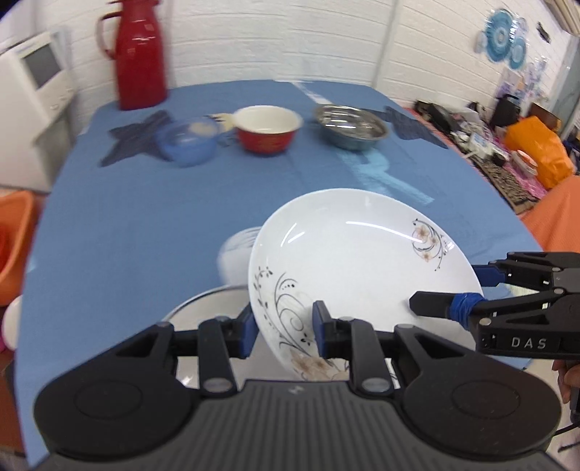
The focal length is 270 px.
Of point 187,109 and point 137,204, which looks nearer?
point 137,204

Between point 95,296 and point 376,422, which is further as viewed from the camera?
point 95,296

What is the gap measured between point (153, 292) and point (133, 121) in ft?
1.432

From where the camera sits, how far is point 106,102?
1.768 ft

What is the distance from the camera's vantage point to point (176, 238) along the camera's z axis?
0.294 meters

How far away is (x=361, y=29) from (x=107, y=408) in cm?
96.6

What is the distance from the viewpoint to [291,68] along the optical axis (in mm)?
704

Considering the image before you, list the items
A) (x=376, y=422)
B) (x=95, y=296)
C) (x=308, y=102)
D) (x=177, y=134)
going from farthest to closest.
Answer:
1. (x=308, y=102)
2. (x=177, y=134)
3. (x=95, y=296)
4. (x=376, y=422)

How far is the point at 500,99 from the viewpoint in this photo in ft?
3.490

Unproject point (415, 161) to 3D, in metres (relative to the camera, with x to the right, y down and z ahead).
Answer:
(0.236, -0.161, 0.498)

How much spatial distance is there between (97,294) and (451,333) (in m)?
0.338

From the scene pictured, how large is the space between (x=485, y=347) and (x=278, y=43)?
824 millimetres

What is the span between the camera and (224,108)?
531mm

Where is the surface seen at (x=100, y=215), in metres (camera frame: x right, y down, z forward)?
(-0.273, -0.034, 0.296)

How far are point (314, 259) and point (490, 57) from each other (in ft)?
4.702

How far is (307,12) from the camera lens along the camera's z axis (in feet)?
1.865

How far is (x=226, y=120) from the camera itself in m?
0.495

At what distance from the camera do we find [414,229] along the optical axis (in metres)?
0.214

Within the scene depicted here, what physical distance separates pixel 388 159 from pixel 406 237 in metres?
0.313

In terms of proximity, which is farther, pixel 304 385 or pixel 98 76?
pixel 98 76

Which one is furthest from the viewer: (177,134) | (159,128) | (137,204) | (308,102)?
(308,102)

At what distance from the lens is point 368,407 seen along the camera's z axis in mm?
51

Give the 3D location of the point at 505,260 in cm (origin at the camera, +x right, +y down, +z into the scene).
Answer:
(17.6, 1.7, 18.1)
